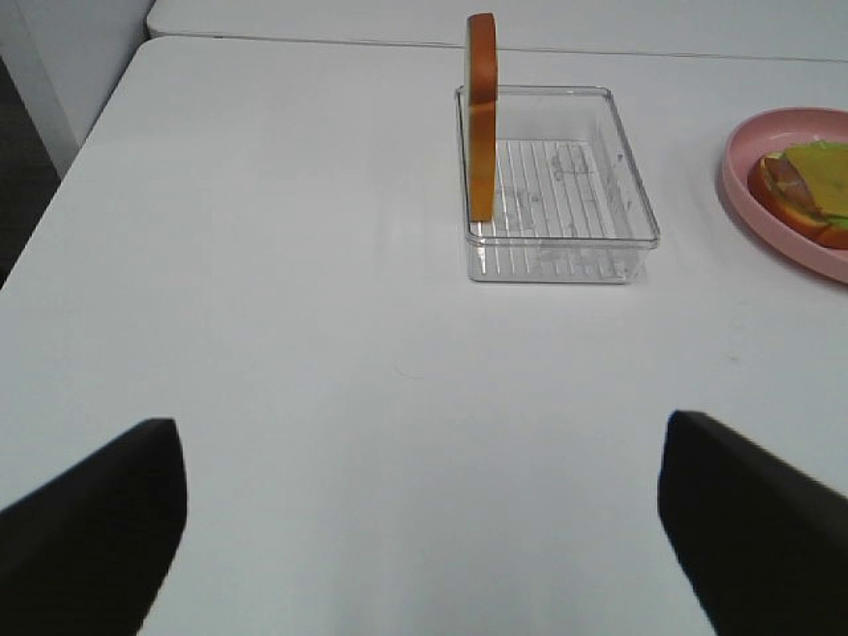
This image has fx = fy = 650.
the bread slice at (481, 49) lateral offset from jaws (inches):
2 right
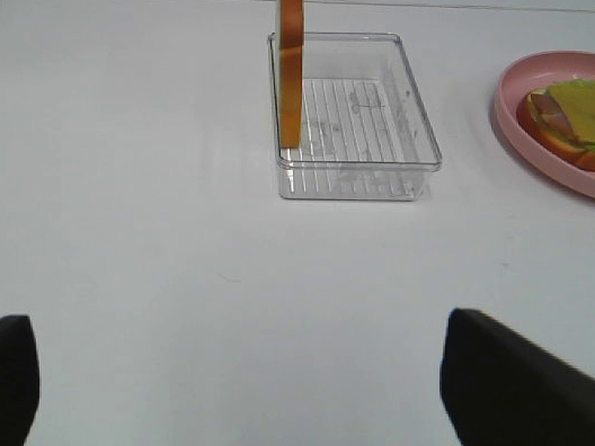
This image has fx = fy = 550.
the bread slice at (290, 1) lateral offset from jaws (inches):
2 right
